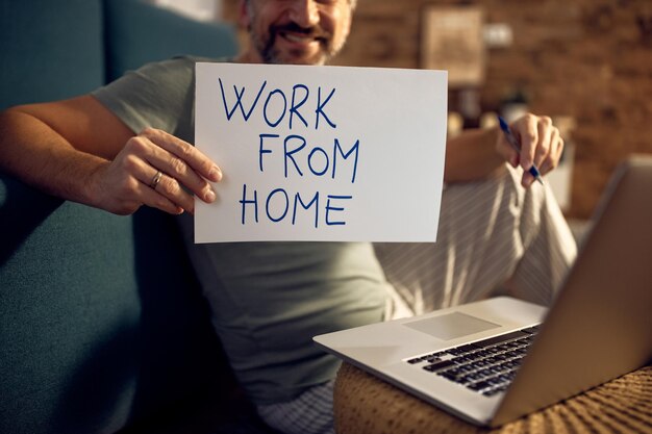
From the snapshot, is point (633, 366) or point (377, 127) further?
point (377, 127)

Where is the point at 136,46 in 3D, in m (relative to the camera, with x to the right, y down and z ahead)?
(-0.39, -0.36, 1.10)

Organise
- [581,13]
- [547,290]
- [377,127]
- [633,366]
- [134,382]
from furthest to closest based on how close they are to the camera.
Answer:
[581,13], [547,290], [134,382], [377,127], [633,366]

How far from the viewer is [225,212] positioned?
640mm

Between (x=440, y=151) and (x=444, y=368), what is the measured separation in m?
0.29

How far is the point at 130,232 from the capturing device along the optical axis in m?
0.78

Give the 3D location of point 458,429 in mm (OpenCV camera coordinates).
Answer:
(109, 175, 436)

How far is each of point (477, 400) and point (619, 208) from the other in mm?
195

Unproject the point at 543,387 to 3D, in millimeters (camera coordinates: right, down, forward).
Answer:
(180, 142, 440)

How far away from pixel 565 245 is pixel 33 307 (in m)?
0.83

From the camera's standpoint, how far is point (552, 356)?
0.42 metres

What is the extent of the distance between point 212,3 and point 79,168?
9.09 ft

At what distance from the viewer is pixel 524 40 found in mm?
3484

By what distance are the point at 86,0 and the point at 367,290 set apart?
0.76 metres

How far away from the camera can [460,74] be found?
3.57 meters

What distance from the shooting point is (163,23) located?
118 centimetres

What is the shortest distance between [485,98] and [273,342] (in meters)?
3.20

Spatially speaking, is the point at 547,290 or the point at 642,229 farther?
the point at 547,290

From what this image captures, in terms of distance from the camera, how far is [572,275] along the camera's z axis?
0.39 meters

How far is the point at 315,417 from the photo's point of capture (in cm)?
81

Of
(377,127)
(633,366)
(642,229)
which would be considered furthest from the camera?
(377,127)

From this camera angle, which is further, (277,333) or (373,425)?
(277,333)

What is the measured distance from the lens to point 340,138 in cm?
65
